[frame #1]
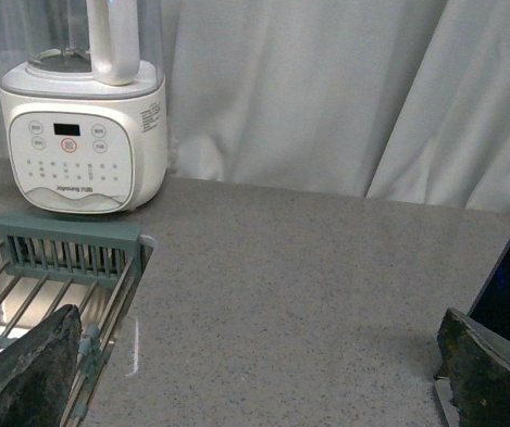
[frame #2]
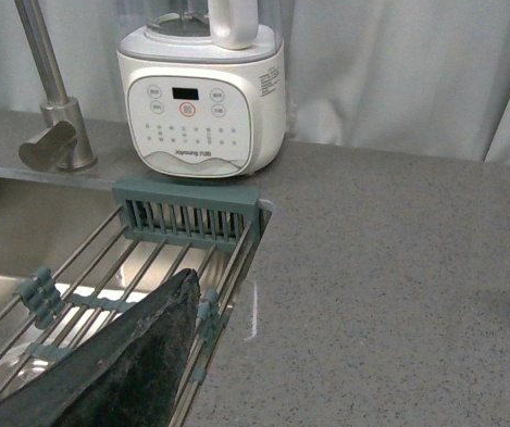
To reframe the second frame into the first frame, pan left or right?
Right.
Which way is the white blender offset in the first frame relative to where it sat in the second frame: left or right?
Left.
